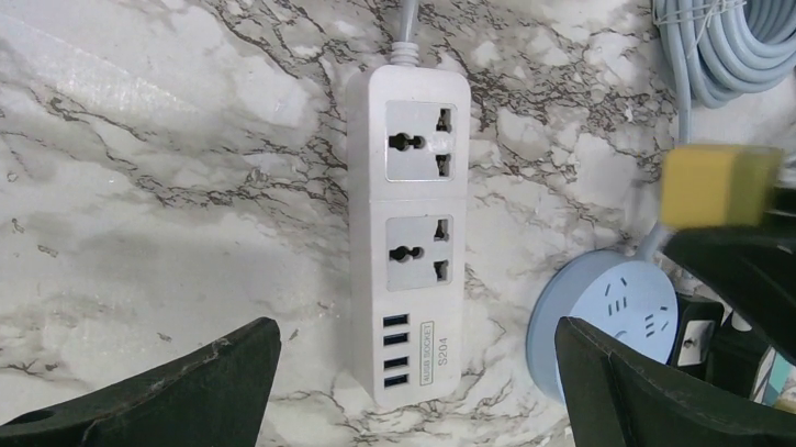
[request] Does the direction the gripper faces take it within 1 centimetre of the socket at pixel <408, 236>? Answer yes or no.
[reply] no
[request] From the fingertips, how far forward (along the gripper axis) is the socket at pixel <408, 236> (centimeters)? Tell me briefly.
[reply] Something like 6.9 centimetres.
